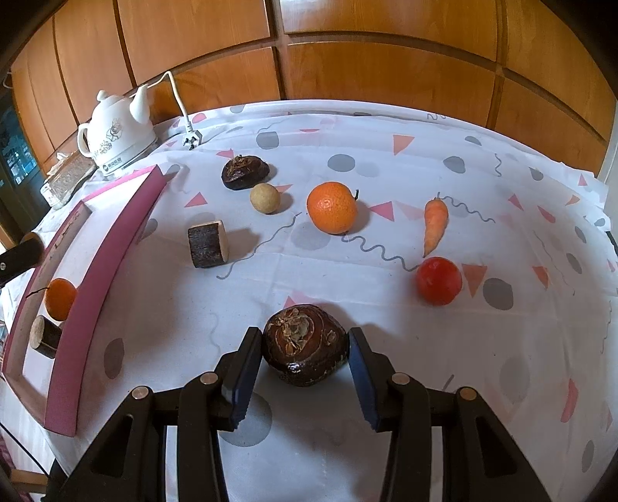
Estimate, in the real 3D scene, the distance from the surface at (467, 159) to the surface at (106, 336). About 39.9 cm
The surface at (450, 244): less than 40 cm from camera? Yes
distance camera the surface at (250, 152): About 27.0 cm
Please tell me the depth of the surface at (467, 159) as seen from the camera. About 21.3 cm
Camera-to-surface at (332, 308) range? About 14.0 cm
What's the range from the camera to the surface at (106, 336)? About 12.9 cm
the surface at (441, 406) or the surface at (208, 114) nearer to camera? The surface at (441, 406)
